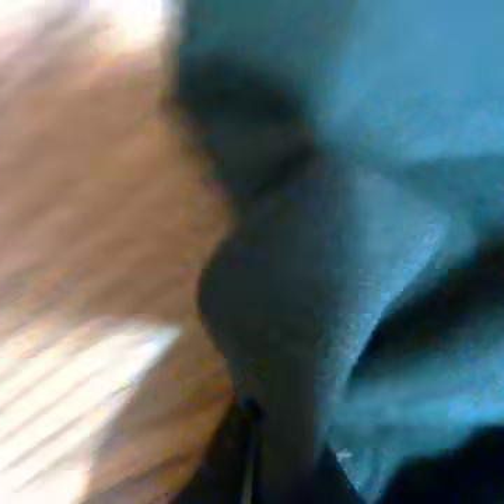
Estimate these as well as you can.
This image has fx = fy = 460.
Input: Could you estimate how far the cloth at (x=283, y=349) is from the fingertips of the gripper? Measure in inches.
Output: approx. 0.6 in
